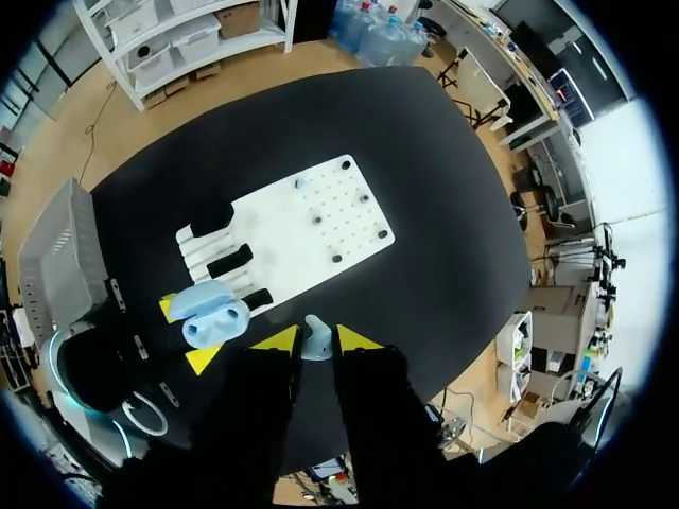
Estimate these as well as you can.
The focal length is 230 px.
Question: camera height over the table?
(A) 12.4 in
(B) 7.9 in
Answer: A

